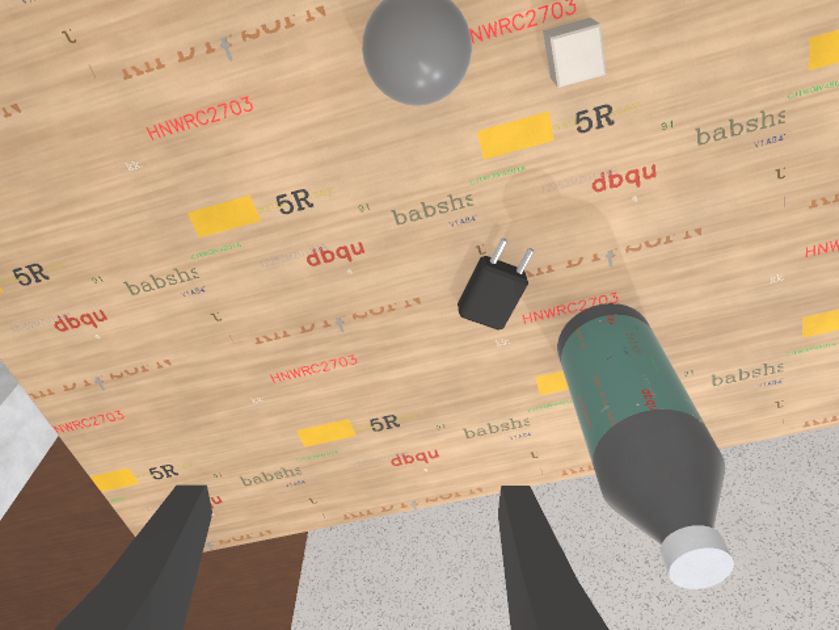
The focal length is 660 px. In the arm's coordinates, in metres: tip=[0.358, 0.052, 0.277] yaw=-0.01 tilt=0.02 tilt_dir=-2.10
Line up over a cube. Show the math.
Cube: at (574, 51)
Where the gripper would land: (396, 115)
Error right in the image ≈ 0.094 m
Error up in the image ≈ 0.042 m
Image right, in the arm's axes = (cos(yaw), sin(yaw)) = (cos(-0.01), sin(-0.01)) = (1.000, -0.010)
Image up, in the arm's axes = (-sin(yaw), cos(yaw)) = (0.010, 1.000)
Move = error right · image right + error up · image up = 0.094 · (1.000, -0.010) + 0.042 · (0.010, 1.000) = (0.094, 0.041) m
Goal = tip + move = (0.358, 0.052) + (0.094, 0.041) = (0.452, 0.093) m
Distance to move = √(0.094² + 0.041²) = 0.103 m
Already lined up (within 0.02 m)? 0.103 ≥ 0.02, so no
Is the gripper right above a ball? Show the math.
Ball: at (417, 49)
Where the gripper would land: (396, 115)
Error right in the image ≈ 0.012 m
Error up in the image ≈ 0.046 m
Image right, in the arm's axes = (cos(yaw), sin(yaw)) = (cos(-0.01), sin(-0.01)) = (1.000, -0.010)
Image up, in the arm's axes = (-sin(yaw), cos(yaw)) = (0.010, 1.000)
Move = error right · image right + error up · image up = 0.012 · (1.000, -0.010) + 0.046 · (0.010, 1.000) = (0.012, 0.046) m
Goal = tip + move = (0.358, 0.052) + (0.012, 0.046) = (0.370, 0.098) m
Distance to move = √(0.012² + 0.046²) = 0.048 m
Lined up (within 0.02 m)? 0.048 ≥ 0.02, so no
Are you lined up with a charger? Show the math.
Charger: at (493, 289)
Where the gripper would land: (396, 115)
Error right in the image ≈ 0.064 m
Error up in the image ≈ -0.104 m
Image right, in the arm's axes = (cos(yaw), sin(yaw)) = (cos(-0.01), sin(-0.01)) = (1.000, -0.010)
Image up, in the arm's axes = (-sin(yaw), cos(yaw)) = (0.010, 1.000)
Move = error right · image right + error up · image up = 0.064 · (1.000, -0.010) + (-0.104) · (0.010, 1.000) = (0.063, -0.105) m
Goal = tip + move = (0.358, 0.052) + (0.063, -0.105) = (0.421, -0.053) m
Distance to move = √(0.063² + (-0.105)²) = 0.122 m
Lined up (within 0.02 m)? 0.122 ≥ 0.02, so no
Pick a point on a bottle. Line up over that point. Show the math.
Bottle: at (646, 440)
Where the gripper would land: (396, 115)
Error right in the image ≈ 0.134 m
Error up in the image ≈ -0.130 m
Image right, in the arm's axes = (cos(yaw), sin(yaw)) = (cos(-0.01), sin(-0.01)) = (1.000, -0.010)
Image up, in the arm's axes = (-sin(yaw), cos(yaw)) = (0.010, 1.000)
Move = error right · image right + error up · image up = 0.134 · (1.000, -0.010) + (-0.130) · (0.010, 1.000) = (0.133, -0.131) m
Goal = tip + move = (0.358, 0.052) + (0.133, -0.131) = (0.491, -0.079) m
Distance to move = √(0.133² + (-0.131)²) = 0.187 m
Already lined up (within 0.02 m)? 0.187 ≥ 0.02, so no
